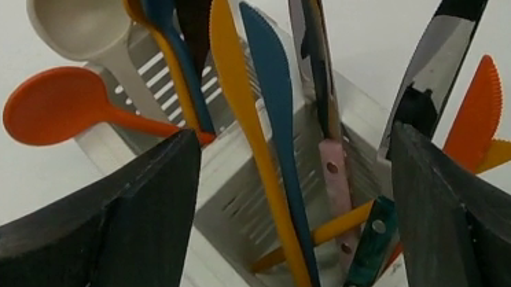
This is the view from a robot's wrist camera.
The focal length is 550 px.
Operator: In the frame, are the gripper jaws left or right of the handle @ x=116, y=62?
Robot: Right.
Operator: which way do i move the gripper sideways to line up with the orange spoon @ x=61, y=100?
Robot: Left.
